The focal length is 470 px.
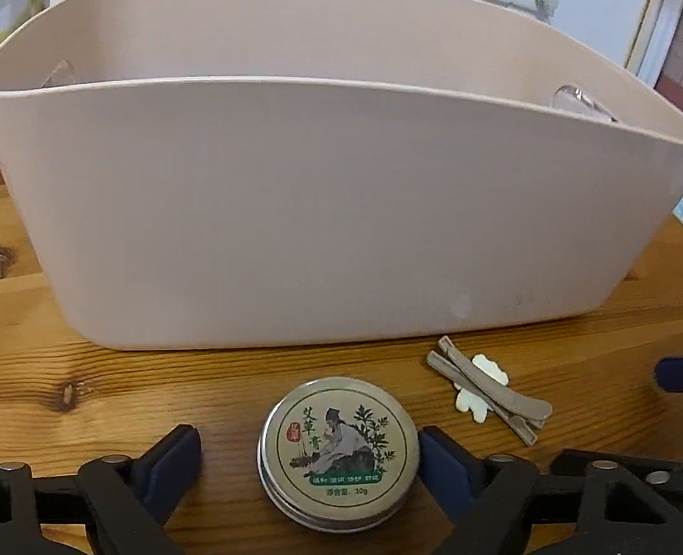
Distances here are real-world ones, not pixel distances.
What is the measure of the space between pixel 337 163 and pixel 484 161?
1.62 inches

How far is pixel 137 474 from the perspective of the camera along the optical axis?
98 millimetres

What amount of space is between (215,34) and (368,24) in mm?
97

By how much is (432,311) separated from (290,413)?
0.07 metres

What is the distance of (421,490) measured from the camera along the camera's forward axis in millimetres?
153

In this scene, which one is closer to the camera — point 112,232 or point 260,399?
point 112,232

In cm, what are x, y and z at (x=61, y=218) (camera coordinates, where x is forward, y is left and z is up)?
(11.1, 7.5, 1.8)

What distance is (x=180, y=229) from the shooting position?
0.12 metres

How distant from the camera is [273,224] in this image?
12.6 centimetres

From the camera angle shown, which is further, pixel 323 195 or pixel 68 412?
pixel 68 412

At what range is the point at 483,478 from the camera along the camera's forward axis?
10.3 cm

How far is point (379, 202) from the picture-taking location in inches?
4.99

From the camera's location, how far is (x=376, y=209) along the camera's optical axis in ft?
0.42

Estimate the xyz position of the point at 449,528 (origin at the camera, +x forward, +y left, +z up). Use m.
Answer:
(0.145, -0.039, -0.086)

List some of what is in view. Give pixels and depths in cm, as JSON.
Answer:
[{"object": "hair clips", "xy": [487, 398], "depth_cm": 18.2}, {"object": "balm tin", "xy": [338, 461], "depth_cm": 13.0}, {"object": "beige storage bin", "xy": [310, 211], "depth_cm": 12.5}]

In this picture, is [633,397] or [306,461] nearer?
[306,461]

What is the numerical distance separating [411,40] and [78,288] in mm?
260

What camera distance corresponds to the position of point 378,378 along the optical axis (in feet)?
0.61
